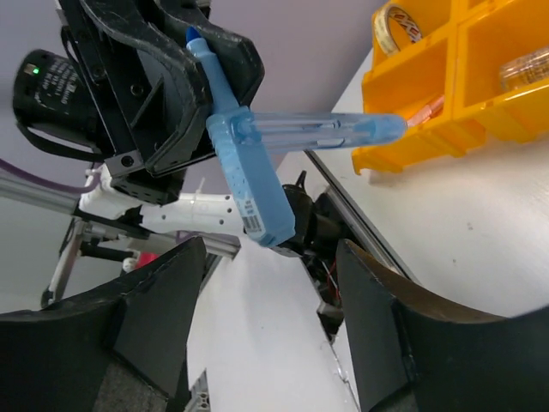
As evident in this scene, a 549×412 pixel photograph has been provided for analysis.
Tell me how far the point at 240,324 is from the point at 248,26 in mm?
576

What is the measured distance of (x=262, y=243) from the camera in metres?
0.113

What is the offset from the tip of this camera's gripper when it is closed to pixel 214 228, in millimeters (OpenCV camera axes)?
(-90, 16, 324)

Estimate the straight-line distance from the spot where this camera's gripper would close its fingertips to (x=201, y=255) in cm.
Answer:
2.9

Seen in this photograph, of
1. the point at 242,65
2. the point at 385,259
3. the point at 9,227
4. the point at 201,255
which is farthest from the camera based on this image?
the point at 9,227

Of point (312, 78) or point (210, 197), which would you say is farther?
point (312, 78)

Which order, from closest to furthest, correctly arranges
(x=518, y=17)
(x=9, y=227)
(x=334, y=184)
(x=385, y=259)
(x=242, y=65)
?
(x=242, y=65) < (x=518, y=17) < (x=385, y=259) < (x=334, y=184) < (x=9, y=227)

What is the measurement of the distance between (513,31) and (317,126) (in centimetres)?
33.9

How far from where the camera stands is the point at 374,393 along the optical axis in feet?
0.279

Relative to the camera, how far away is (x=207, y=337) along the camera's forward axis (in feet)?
2.672

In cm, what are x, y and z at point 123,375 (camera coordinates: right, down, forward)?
(-3.6, 3.9, 7.5)

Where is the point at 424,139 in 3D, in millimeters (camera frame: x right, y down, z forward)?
(155, -70, 366)

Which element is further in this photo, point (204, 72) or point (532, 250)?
point (532, 250)

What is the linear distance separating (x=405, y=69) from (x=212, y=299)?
0.693 meters

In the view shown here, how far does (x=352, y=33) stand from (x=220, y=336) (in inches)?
27.46

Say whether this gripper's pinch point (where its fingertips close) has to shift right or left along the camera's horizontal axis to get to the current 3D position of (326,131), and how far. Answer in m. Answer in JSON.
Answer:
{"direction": "right", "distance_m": 0.022}

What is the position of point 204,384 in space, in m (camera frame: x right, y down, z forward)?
(-0.173, 0.405, 0.746)

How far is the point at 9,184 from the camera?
0.574 metres

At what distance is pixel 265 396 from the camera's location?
1.822 ft

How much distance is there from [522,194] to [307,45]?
465 mm

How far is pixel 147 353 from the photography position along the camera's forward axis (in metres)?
0.087

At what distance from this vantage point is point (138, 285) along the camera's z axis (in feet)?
0.298

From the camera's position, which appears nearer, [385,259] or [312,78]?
[385,259]

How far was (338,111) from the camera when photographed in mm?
649

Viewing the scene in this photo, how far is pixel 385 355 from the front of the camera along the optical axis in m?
0.075

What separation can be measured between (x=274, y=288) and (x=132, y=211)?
0.289m

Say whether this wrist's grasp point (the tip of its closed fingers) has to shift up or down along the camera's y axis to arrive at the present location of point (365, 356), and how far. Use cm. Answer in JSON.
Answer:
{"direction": "down", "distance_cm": 2.4}
